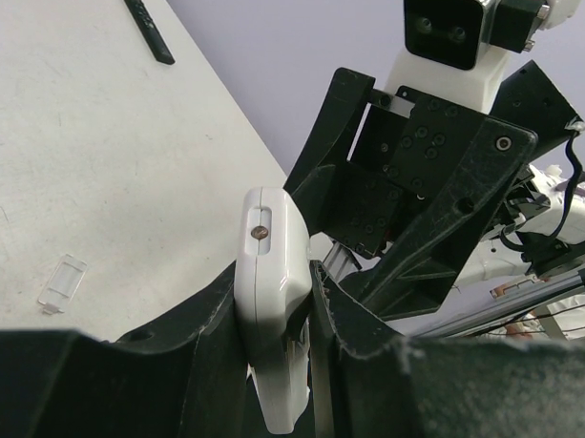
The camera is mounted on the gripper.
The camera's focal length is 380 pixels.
Would you say the spot at (323, 210) or the spot at (283, 104) is farther from the camera?
=> the spot at (283, 104)
closer to camera: the spot at (236, 91) or the spot at (423, 41)?
=> the spot at (423, 41)
Work out which of the spot at (291, 291) and the spot at (110, 31) is closer to the camera.
=> the spot at (291, 291)
Work out how far the spot at (108, 383) is from the camera's viewpoint.
=> about 4.2 centimeters
